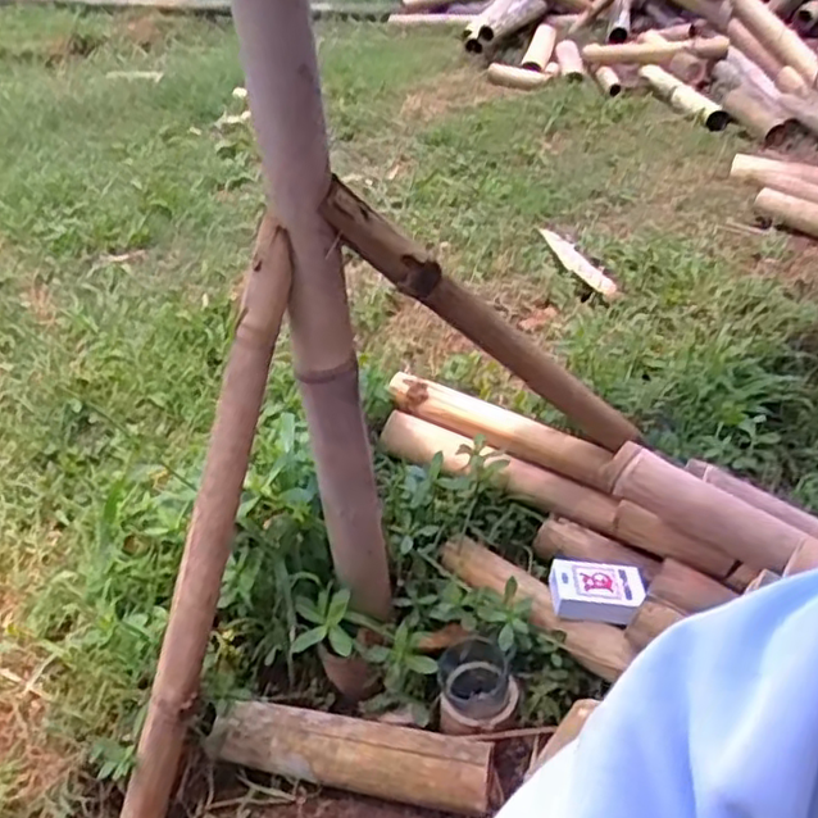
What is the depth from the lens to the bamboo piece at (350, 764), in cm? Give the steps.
Opposite edges: (209, 734), (492, 784)
Physical size parallel to the image plane ≈ 28.6 cm
Size in pixels = √((492 - 209)² + (784 - 734)²) = 287 px
Focal length ≈ 810 px
Distance from the camera = focal length · physical size / size in pixels = 810 · 28.6 / 287 = 80.7 cm
